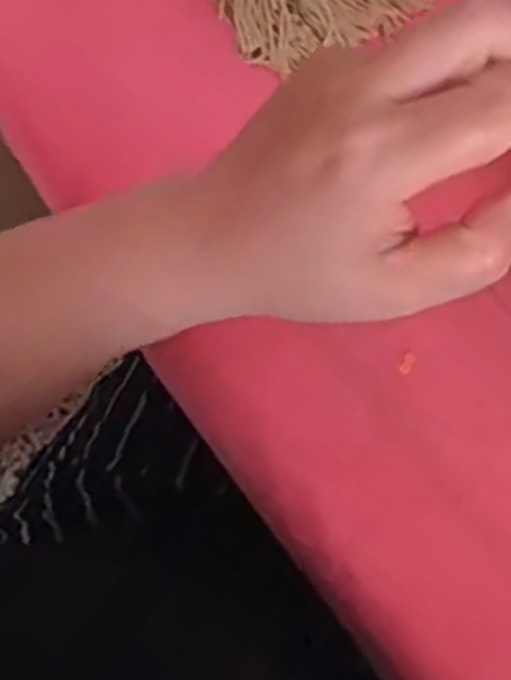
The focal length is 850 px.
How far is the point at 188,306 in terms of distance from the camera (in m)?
0.284

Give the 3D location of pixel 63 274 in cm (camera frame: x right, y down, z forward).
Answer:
(-6.5, -2.4, 30.6)

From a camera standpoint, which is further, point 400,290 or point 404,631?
point 404,631

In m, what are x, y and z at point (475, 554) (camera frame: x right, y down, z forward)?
(0.088, 0.084, 0.346)

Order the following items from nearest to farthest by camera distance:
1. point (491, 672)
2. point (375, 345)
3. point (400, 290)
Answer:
point (400, 290), point (491, 672), point (375, 345)

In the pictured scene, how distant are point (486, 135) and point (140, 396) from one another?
1.310ft

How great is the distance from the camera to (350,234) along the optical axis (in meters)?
0.231

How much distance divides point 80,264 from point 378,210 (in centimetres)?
11.9

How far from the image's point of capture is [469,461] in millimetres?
357

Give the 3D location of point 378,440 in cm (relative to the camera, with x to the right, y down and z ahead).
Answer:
(5.2, 4.1, 36.3)

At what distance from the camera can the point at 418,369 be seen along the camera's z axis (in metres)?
0.366

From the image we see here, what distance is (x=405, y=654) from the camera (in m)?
0.343

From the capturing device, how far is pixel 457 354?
1.203ft

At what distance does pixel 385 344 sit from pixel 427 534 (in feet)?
0.257

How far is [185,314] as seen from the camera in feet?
0.942

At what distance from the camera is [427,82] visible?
21.5 centimetres

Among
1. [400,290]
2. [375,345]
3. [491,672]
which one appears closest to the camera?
[400,290]

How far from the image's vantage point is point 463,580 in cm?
34.5

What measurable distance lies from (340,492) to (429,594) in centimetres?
5.1

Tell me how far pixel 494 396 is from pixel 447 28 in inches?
7.64

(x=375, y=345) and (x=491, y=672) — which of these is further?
(x=375, y=345)

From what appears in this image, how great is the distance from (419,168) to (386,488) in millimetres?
178
